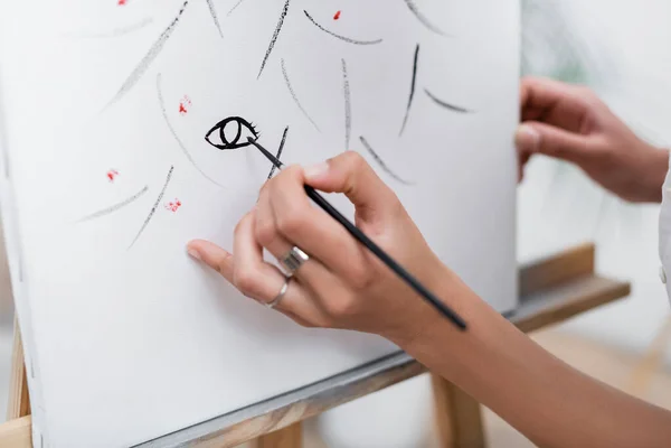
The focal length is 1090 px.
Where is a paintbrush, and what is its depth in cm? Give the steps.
Position in the image: (370, 245)
Edges: (249, 138), (464, 328)
Size in pixels = √((464 - 249)² + (328 - 138)²) = 287 px
Real size ≈ 16.5 cm
Depth = focal length × real size / size in pixels = 1090 × 16.5 / 287 = 62.7 cm
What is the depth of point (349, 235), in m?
0.64
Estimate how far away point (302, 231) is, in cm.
63.0
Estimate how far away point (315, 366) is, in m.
0.77
